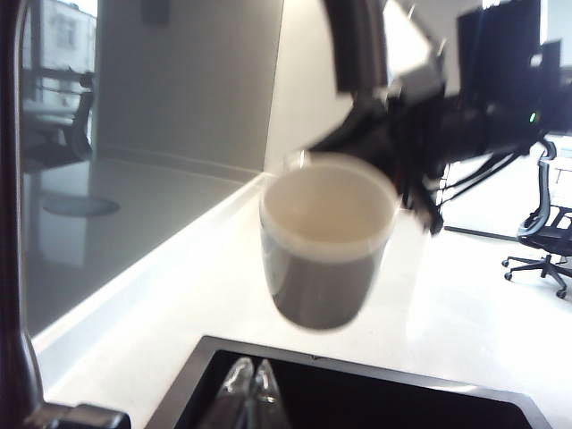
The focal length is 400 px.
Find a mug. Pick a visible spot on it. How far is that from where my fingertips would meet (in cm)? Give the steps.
Where the fingertips would meet: pixel (253, 378), depth ≈ 9.5 cm
Mug: pixel (328, 210), depth ≈ 28.3 cm
Forward = object depth - fingertip depth = 28.3 - 9.5 = 18.8 cm
Right of the fingertips ≈ 3.4 cm
Down from the fingertips ≈ -4.2 cm
Straight-line distance = sqrt(forward^2 + right^2 + down^2) = sqrt(18.8^2 + 3.4^2 + (-4.2)^2) = 19.6 cm
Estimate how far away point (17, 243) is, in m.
0.220
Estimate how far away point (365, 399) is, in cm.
46.9
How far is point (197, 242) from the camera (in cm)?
77.4
